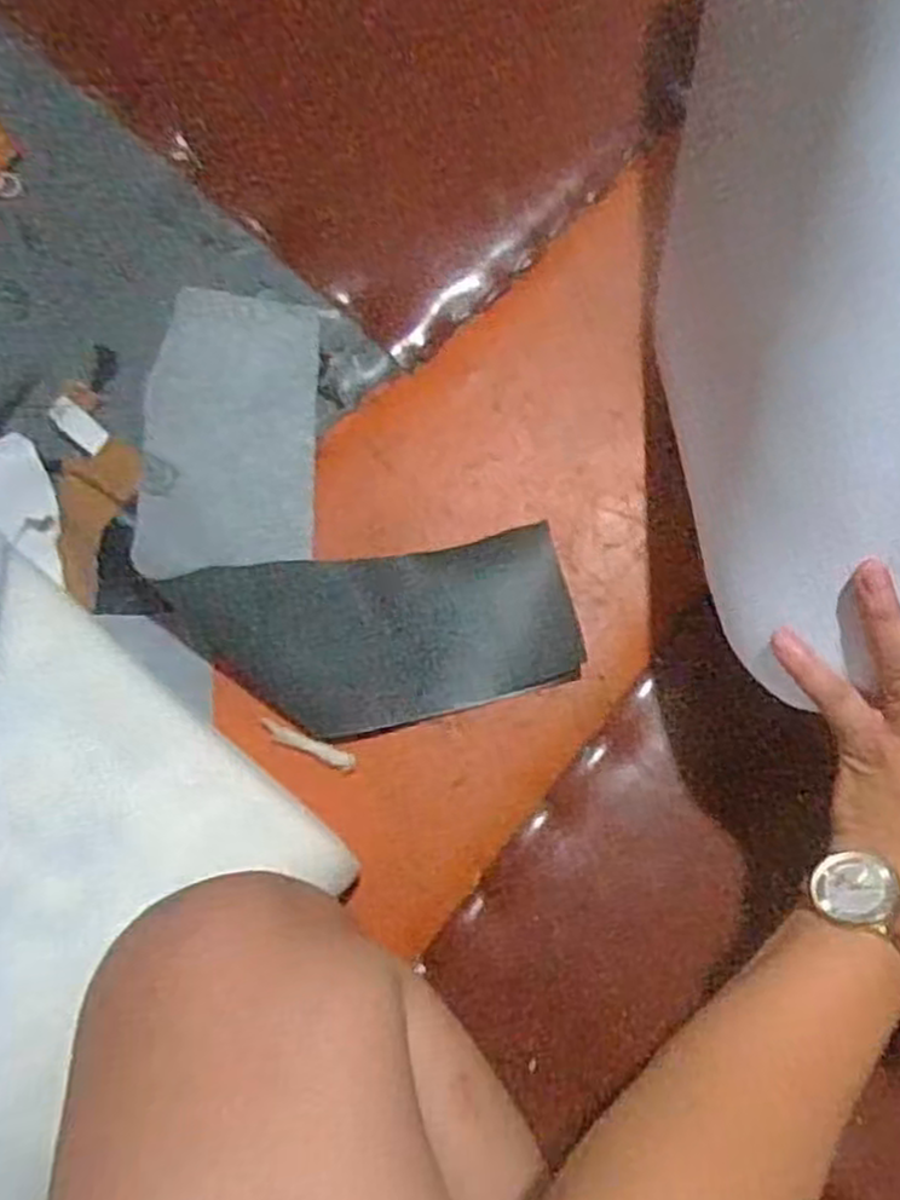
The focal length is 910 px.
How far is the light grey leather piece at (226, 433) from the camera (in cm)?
63.2
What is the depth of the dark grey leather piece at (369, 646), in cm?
60.7
